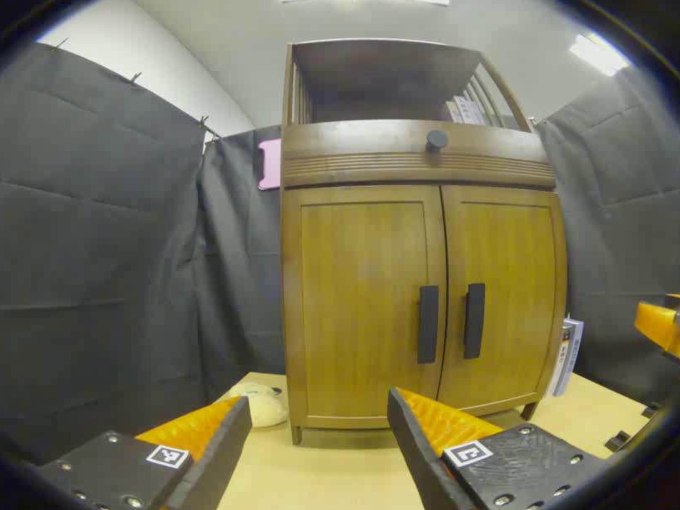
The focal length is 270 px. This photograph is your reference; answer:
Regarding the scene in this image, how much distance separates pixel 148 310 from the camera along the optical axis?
1155 mm

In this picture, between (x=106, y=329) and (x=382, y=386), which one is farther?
(x=106, y=329)

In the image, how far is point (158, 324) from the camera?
3.944 feet

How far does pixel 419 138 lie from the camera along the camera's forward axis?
23.87 inches

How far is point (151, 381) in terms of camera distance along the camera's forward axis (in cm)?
104.2

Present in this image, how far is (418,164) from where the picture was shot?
1.970 ft

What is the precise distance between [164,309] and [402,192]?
4.700 ft

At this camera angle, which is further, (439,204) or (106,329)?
(106,329)

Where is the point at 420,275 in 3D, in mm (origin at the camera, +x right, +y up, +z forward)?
(181, -52, 579)

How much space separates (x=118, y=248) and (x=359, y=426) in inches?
55.41

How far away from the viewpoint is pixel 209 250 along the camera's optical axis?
5.153 feet

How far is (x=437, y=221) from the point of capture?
0.587 metres

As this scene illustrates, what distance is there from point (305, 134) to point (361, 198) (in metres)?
0.241

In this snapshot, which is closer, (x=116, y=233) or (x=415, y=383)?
(x=415, y=383)

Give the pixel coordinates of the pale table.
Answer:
[319,492]

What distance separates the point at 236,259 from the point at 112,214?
32.72 inches

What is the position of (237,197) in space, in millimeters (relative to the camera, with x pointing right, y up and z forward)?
(-684, 448, 1667)

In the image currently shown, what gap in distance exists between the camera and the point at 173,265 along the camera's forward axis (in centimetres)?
140.2
